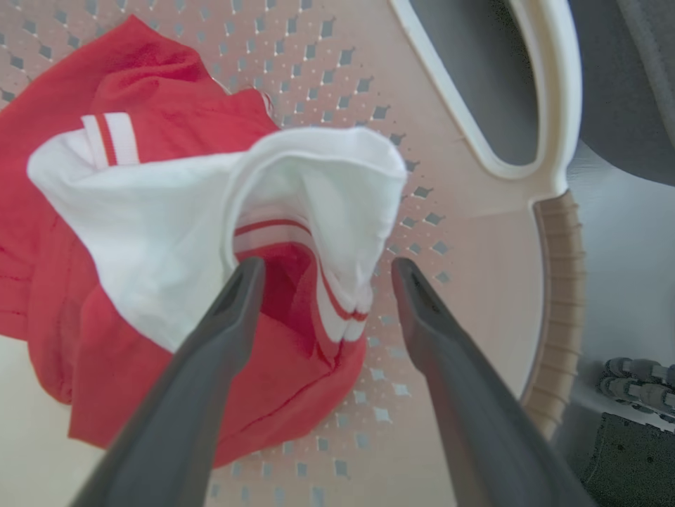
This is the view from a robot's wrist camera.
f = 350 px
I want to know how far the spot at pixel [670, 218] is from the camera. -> The depth is 17.6in.
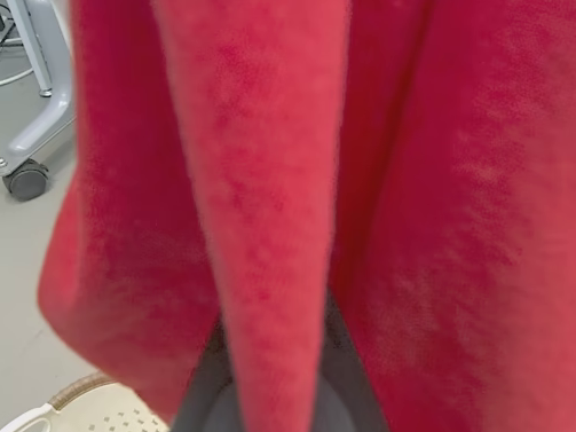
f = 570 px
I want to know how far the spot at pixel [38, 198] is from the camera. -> The depth is 33.7in.
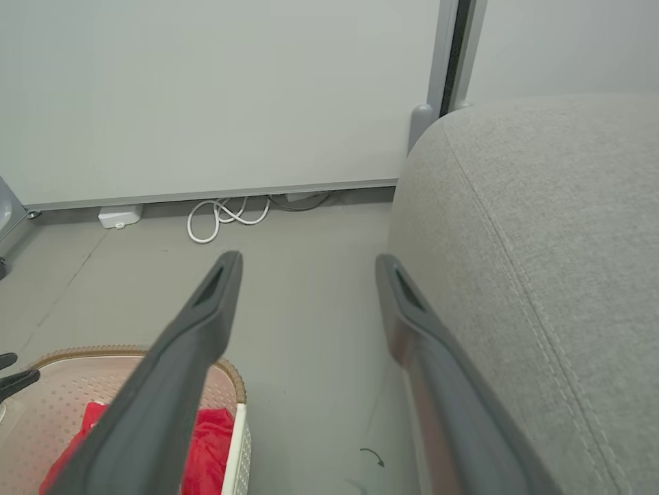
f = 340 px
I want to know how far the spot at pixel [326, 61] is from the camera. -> The depth is 23.0in.
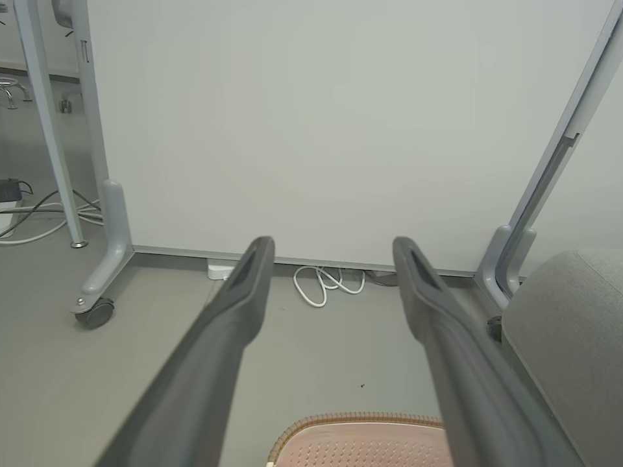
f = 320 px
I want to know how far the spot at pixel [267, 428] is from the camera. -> The depth is 21.7in.
